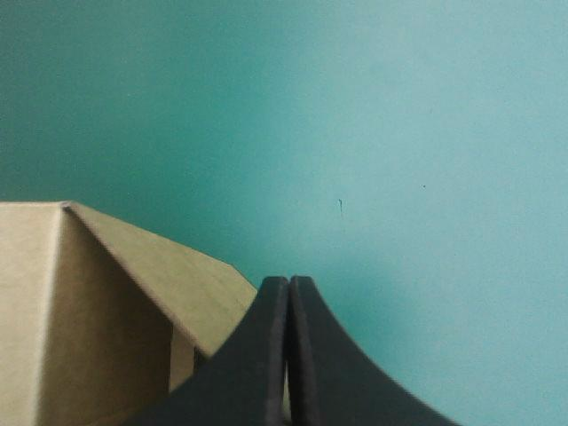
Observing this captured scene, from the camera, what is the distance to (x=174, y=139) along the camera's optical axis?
1.080ft

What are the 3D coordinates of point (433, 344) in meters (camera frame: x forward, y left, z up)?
(0.276, -0.094, -0.095)

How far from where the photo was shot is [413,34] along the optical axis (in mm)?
312

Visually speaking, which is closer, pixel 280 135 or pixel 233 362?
pixel 233 362

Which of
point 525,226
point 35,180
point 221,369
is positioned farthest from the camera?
point 35,180

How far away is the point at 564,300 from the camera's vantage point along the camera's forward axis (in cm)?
26.8

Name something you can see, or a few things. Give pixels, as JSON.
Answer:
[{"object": "box", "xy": [107, 311]}]

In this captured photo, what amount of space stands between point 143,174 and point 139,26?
121 millimetres

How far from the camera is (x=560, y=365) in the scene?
0.26m

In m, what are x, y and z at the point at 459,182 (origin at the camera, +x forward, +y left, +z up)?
(0.290, -0.116, 0.007)

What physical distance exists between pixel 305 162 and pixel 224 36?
0.12 meters

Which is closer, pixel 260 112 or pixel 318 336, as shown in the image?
pixel 318 336

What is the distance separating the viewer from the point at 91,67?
35.0 cm

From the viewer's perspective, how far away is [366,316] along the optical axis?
0.28 m

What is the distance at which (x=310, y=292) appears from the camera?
0.11m

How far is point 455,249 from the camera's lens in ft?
0.93

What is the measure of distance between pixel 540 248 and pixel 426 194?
7.5cm

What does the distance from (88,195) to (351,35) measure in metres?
0.23
